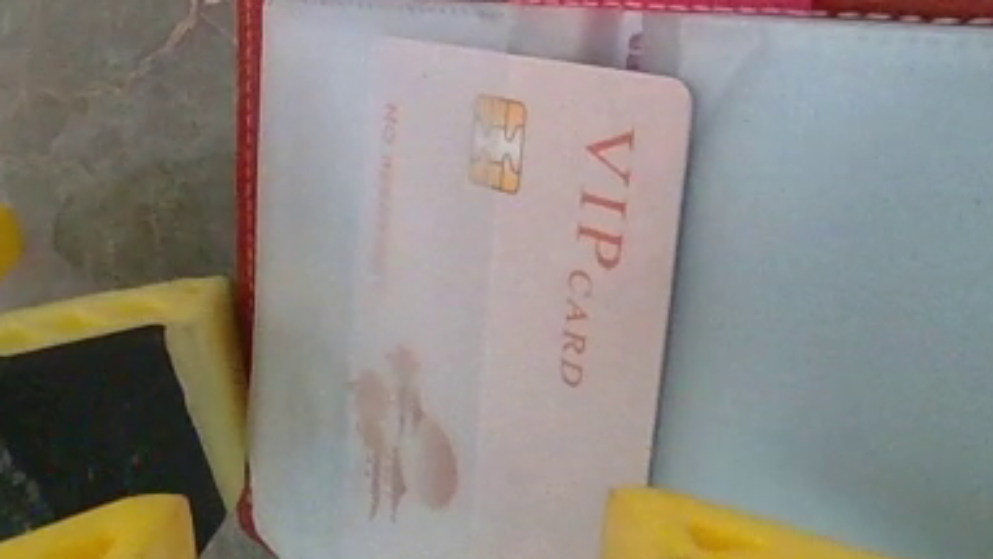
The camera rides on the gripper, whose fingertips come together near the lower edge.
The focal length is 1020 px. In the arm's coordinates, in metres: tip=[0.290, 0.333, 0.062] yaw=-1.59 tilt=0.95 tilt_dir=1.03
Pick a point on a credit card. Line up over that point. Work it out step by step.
Credit card: at (521, 370)
Spot straight below the gripper: (637, 451)
Offset right in the image ≈ -0.017 m
Offset up in the image ≈ 0.007 m
Image right, in the arm's axes = (cos(yaw), sin(yaw)) = (cos(-1.59), sin(-1.59)) = (-0.019, -1.000)
Image up, in the arm's axes = (-sin(yaw), cos(yaw)) = (1.000, -0.019)
Move = offset right × image right + offset up × image up = -0.017 × (-0.019, -1.000) + 0.007 × (1.000, -0.019) = (0.007, 0.017) m
Target = tip + move = (0.290, 0.333) + (0.007, 0.017) = (0.297, 0.350) m
Distance to move = √(0.007² + 0.017²) = 0.018 m
Already lined up (within 0.02 m)? 0.018 < 0.02, so yes
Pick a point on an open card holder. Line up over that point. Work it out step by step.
Open card holder: at (926, 266)
Spot straight below the gripper: (637, 451)
Offset right in the image ≈ 0.031 m
Offset up in the image ≈ 0.025 m
Image right, in the arm's axes = (cos(yaw), sin(yaw)) = (cos(-1.59), sin(-1.59)) = (-0.019, -1.000)
Image up, in the arm's axes = (-sin(yaw), cos(yaw)) = (1.000, -0.019)
Move = offset right × image right + offset up × image up = 0.031 × (-0.019, -1.000) + 0.025 × (1.000, -0.019) = (0.024, -0.031) m
Target = tip + move = (0.290, 0.333) + (0.024, -0.031) = (0.314, 0.302) m
Distance to move = √(0.024² + (-0.031)²) = 0.039 m
Already lined up (within 0.02 m)? 0.039 ≥ 0.02, so no
